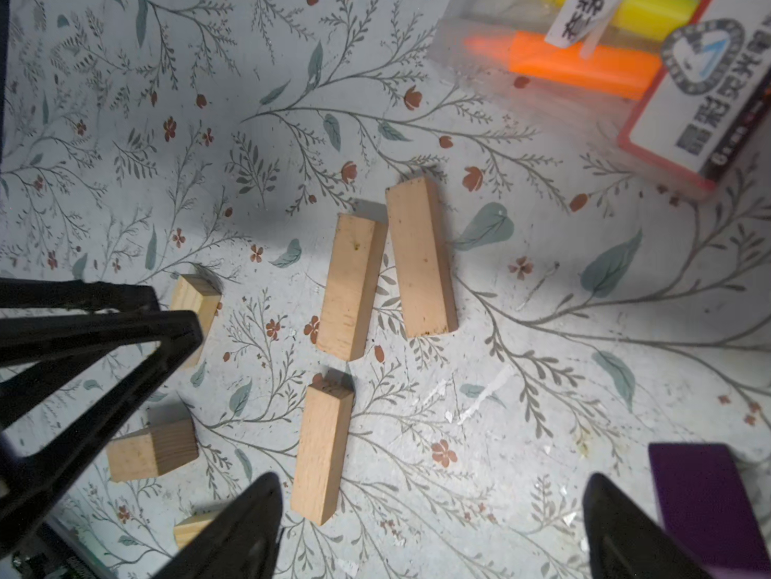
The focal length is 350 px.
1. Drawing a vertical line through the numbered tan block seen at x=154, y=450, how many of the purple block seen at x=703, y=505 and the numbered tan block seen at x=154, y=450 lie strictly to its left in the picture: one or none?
none
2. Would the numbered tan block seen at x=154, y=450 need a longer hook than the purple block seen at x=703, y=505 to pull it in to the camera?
yes
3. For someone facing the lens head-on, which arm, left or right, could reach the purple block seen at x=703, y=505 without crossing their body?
left
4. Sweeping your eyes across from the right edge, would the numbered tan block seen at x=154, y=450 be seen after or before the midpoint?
after
